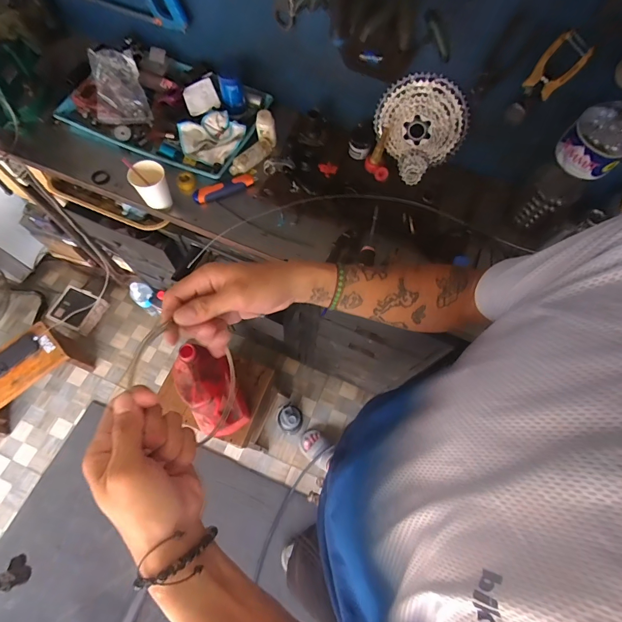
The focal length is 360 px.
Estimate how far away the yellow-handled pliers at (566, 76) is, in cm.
59.8
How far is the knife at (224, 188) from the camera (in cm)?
81.3
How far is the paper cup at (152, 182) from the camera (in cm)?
75.5
